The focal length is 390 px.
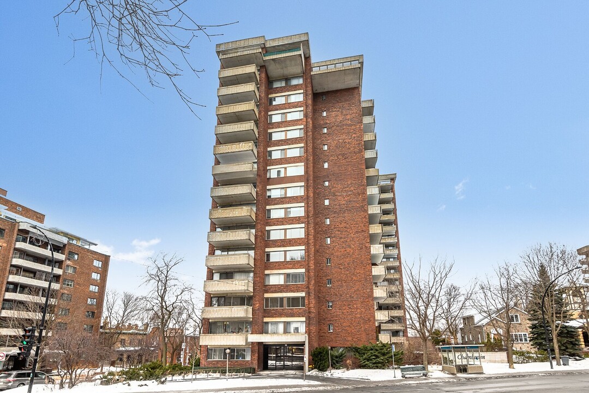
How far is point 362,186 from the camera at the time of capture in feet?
146

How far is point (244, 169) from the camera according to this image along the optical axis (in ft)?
141

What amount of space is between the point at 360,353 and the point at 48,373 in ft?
120

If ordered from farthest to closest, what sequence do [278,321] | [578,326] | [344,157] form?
[578,326] → [344,157] → [278,321]

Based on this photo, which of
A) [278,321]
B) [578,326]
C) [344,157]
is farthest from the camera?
[578,326]

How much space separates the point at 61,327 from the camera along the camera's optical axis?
55.5m

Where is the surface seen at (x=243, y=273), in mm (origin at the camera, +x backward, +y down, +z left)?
(-41000, 8092, 5385)

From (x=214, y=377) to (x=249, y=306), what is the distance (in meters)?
8.39

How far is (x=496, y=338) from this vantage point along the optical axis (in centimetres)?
5822

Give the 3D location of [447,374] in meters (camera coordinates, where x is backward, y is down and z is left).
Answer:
(-33.28, 15.22, -13.11)

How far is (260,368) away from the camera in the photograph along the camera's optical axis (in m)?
38.0

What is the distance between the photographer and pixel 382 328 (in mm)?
61562

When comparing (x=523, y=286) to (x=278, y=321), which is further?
(x=523, y=286)

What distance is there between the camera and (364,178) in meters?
44.7

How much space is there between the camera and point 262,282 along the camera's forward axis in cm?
3997

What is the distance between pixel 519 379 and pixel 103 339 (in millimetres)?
54584

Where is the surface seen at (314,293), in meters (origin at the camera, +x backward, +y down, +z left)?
(-39.44, 9.83, -2.02)

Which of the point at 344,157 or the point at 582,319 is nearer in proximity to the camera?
the point at 344,157

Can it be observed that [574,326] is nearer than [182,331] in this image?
Yes

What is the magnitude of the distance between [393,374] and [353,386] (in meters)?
7.88

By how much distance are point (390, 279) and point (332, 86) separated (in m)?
35.1

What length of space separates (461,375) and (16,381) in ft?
123

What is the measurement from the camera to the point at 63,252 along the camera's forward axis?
61.1 m
